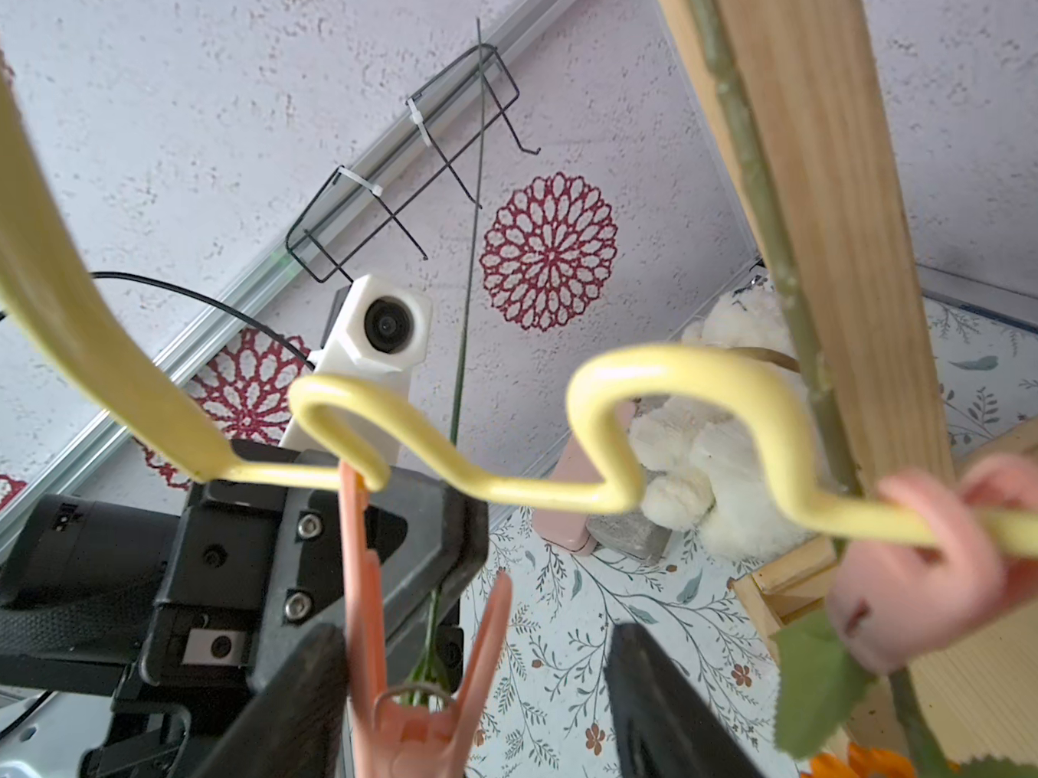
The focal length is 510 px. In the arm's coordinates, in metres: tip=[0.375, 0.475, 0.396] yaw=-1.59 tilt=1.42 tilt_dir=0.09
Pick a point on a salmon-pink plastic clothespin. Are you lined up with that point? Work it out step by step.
Salmon-pink plastic clothespin: at (407, 714)
Where the gripper would land if lowered vertically: (479, 655)
Gap right in the image ≈ -0.018 m
Gap up in the image ≈ -0.004 m
Image right, in the arm's axes = (cos(yaw), sin(yaw)) = (cos(-1.59), sin(-1.59)) = (-0.019, -1.000)
Image up, in the arm's axes = (-sin(yaw), cos(yaw)) = (1.000, -0.019)
Move = gap right * image right + gap up * image up = -0.018 * (-0.019, -1.000) + (-0.004) * (1.000, -0.019) = (-0.004, 0.018) m
Target = tip + move = (0.375, 0.475) + (-0.004, 0.018) = (0.371, 0.493) m
Distance to move = sqrt((-0.004)^2 + 0.018^2) = 0.018 m
Lined up (within 0.02 m)? 0.018 < 0.02, so yes
